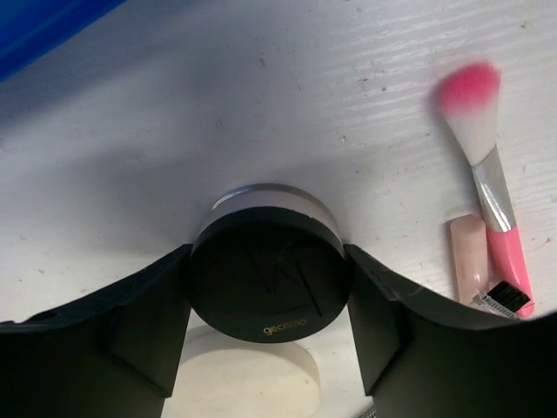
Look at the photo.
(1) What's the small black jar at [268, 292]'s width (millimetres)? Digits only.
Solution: 56
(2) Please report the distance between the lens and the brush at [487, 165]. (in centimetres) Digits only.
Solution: 12.4
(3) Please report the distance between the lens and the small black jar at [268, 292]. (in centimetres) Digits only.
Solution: 12.3
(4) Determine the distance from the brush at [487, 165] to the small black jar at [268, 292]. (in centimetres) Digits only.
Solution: 9.3
